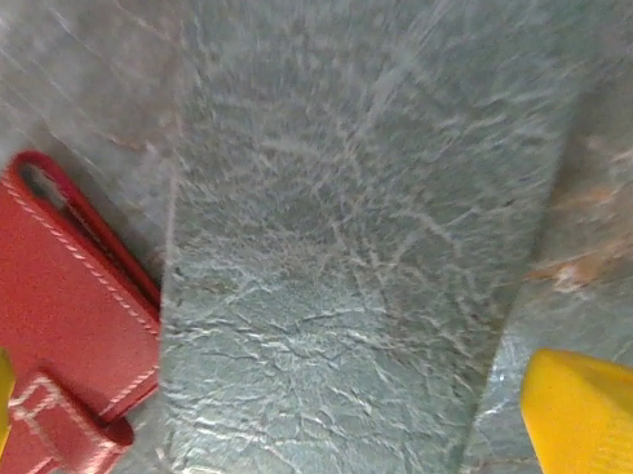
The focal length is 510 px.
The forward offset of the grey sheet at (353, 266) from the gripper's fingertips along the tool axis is 0.009 m.
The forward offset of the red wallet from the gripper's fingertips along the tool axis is 0.052 m.
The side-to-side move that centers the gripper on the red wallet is 0.071 m left.
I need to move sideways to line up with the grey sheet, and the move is 0.016 m right.
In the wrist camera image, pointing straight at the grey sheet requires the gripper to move up.
